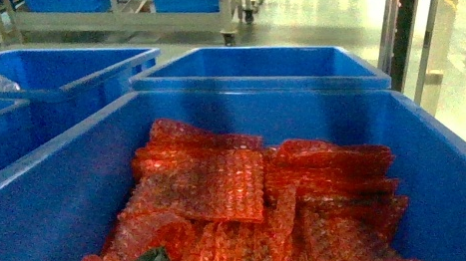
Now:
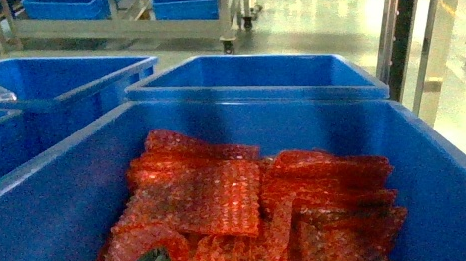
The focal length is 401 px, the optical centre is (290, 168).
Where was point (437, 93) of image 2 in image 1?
[438, 85]
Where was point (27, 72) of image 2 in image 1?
[30, 63]
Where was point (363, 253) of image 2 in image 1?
[365, 239]
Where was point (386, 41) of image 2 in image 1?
[388, 33]
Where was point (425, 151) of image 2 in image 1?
[427, 140]
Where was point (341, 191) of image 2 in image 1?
[344, 180]
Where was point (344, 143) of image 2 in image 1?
[346, 134]
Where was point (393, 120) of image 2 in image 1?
[395, 110]
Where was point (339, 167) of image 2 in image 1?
[342, 156]
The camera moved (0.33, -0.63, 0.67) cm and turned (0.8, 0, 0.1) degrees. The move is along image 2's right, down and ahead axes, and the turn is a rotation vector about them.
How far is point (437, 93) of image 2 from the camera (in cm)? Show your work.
In image 1: (438, 85)
Lens distortion: small
Corrected for the turn = (438, 85) rotated by (-0.8, 0, -0.1) degrees = (437, 91)
Parallax in y = 91 - 93 = -2 px, too small to triangulate
Depth by eye ≈ 78.5 cm
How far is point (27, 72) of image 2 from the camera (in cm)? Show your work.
In image 1: (30, 63)
Lens distortion: small
Corrected for the turn = (30, 63) rotated by (-0.8, 0, -0.1) degrees = (31, 69)
Parallax in x = 31 - 27 = 4 px, too small to triangulate
Depth by eye ≈ 92.7 cm
